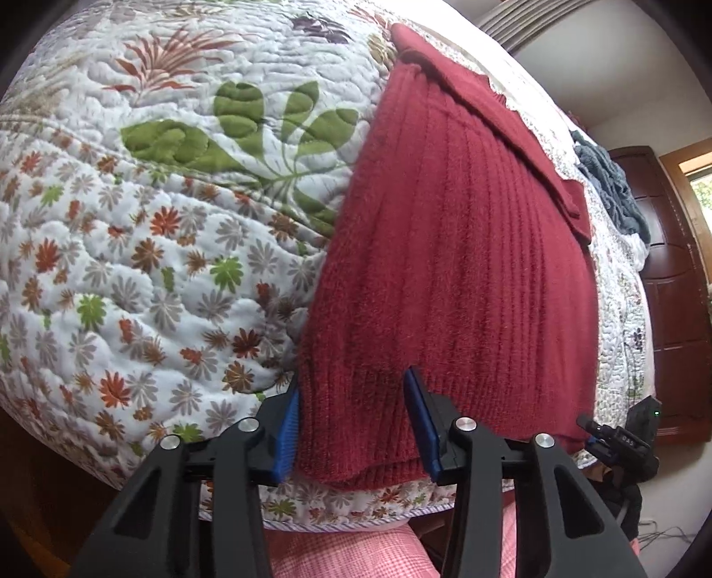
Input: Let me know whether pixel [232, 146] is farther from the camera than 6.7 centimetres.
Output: yep
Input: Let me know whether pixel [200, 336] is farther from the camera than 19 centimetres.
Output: nope
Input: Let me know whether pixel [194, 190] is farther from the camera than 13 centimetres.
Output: nope
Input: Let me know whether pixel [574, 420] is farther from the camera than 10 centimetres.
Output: yep
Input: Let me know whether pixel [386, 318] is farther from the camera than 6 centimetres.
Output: yep
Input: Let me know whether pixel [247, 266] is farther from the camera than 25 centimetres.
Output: nope
